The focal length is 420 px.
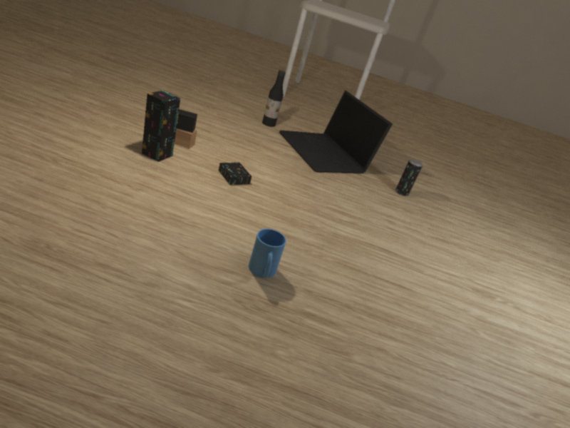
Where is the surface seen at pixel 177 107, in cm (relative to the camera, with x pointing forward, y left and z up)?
(126.0, 32.2, 32.0)

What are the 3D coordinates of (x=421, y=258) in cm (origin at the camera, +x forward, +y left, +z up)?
(122.9, -40.0, -13.0)

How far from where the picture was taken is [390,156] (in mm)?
1891

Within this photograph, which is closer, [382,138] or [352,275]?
[352,275]

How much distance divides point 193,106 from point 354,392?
1363 millimetres

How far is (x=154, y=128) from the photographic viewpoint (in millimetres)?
1251

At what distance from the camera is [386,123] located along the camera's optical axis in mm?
1567

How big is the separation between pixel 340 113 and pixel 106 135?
37.08 inches

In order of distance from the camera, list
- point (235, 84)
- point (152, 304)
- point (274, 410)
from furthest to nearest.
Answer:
point (235, 84)
point (152, 304)
point (274, 410)

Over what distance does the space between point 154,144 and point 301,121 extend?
871mm

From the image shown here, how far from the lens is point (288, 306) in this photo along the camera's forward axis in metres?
0.918

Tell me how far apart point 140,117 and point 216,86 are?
630mm

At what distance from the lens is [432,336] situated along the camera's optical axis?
959 mm

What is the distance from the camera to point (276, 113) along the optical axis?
1.780 metres

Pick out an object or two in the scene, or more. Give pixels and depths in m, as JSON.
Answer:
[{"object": "mug", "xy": [266, 252], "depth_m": 0.937}, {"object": "box", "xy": [160, 125], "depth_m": 1.238}, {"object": "bottle", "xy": [274, 101], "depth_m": 1.746}, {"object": "block", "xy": [185, 138], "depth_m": 1.409}]

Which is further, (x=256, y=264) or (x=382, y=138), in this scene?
(x=382, y=138)

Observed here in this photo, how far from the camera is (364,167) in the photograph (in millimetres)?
1636

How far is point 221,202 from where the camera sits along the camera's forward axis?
120.0cm
